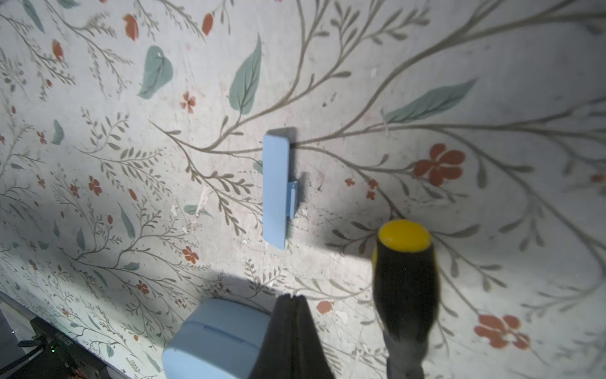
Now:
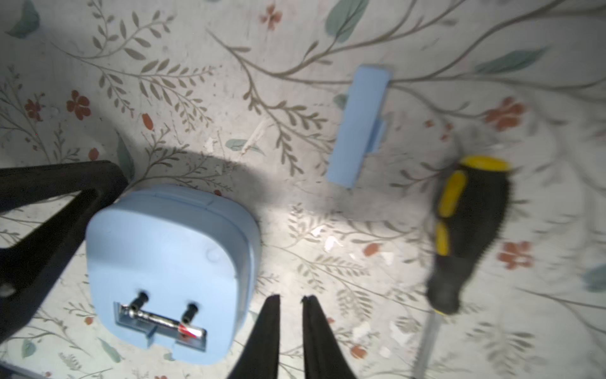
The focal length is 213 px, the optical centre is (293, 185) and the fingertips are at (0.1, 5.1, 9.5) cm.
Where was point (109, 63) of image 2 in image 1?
[102, 155]
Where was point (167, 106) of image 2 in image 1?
[140, 182]
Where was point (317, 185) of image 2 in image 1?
[259, 243]
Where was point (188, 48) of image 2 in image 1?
[142, 137]
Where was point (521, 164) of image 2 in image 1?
[478, 222]
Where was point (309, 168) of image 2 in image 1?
[249, 228]
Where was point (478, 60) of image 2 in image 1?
[387, 108]
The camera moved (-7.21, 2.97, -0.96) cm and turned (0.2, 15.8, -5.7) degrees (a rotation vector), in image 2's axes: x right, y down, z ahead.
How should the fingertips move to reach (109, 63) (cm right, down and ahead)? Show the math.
Match in image 1: (102, 155)
Lens distortion: small
With the camera's turn undone = (102, 155) rotated by (-0.2, -15.8, 5.7) degrees = (-37, 114)
Disparity in x = -37 − 109 = -146 px
Pixels from centre = -37 − 293 = -330 px
Depth = (focal length × move right − pixels from centre × move ahead) / disparity = (213 × (-7.21) − (-330) × (-0.96)) / (-146) = (-1535.73 − 316.8) / (-146) = -1852.53 / (-146) = 12.7 cm
Right of the camera ≈ -11.0 cm
Down from the camera ≈ -6.8 cm
Offset = (right, down, depth) − fingertips = (-11.0, -6.8, 12.7) − (0.1, 5.1, 9.5) = (-11.1, -11.9, 3.2) cm
Between the fingers? no
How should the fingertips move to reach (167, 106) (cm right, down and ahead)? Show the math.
Match in image 1: (140, 182)
Lens distortion: small
With the camera's turn undone = (140, 182) rotated by (-0.2, -15.8, 5.7) degrees = (27, 159)
Disparity in x = 27 − 167 = -140 px
Pixels from centre = 27 − 293 = -266 px
Depth = (focal length × move right − pixels from centre × move ahead) / disparity = (213 × (-7.21) − (-266) × (-0.96)) / (-140) = (-1535.73 − 255.36) / (-140) = -1791.09 / (-140) = 12.8 cm
Right of the camera ≈ -7.6 cm
Down from the camera ≈ -4.5 cm
Offset = (right, down, depth) − fingertips = (-7.6, -4.5, 12.8) − (0.1, 5.1, 9.5) = (-7.7, -9.6, 3.3) cm
Between the fingers? no
